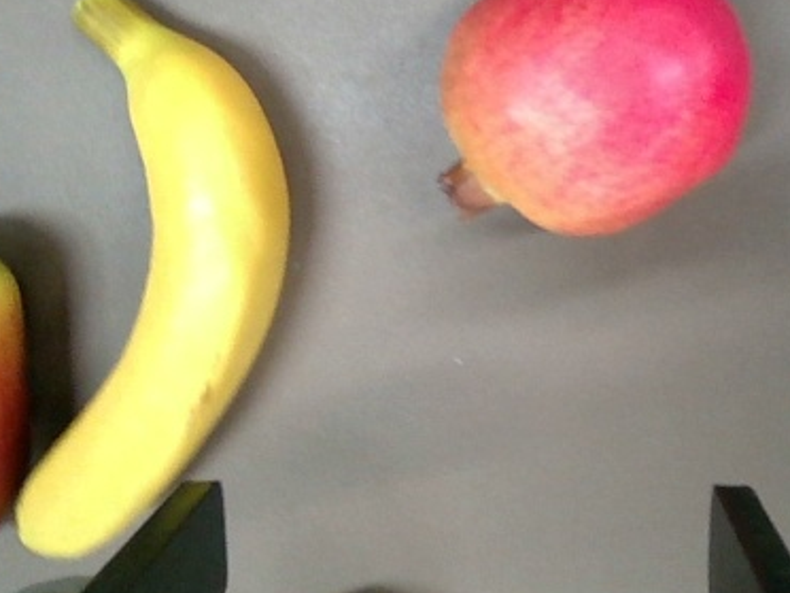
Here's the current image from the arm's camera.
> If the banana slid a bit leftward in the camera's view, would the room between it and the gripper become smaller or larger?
larger
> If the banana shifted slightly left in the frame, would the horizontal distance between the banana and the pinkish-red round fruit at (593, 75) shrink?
no
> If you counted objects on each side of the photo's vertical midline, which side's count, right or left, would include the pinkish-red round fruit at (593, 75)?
right
